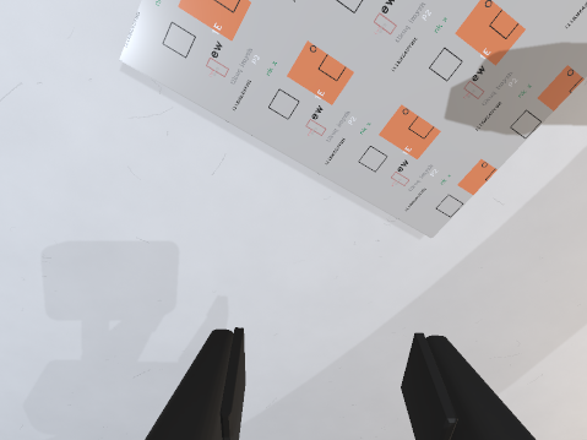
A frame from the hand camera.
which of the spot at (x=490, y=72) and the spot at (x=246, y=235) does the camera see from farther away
The spot at (x=246, y=235)
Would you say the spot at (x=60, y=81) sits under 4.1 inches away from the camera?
Nope
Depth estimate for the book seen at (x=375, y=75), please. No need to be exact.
9 inches
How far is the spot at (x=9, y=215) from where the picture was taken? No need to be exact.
12 inches
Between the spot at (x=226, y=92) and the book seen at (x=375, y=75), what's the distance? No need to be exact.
4 inches
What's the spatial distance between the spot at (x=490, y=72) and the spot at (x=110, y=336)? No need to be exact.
15 inches
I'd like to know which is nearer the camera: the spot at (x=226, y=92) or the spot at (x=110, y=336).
The spot at (x=226, y=92)
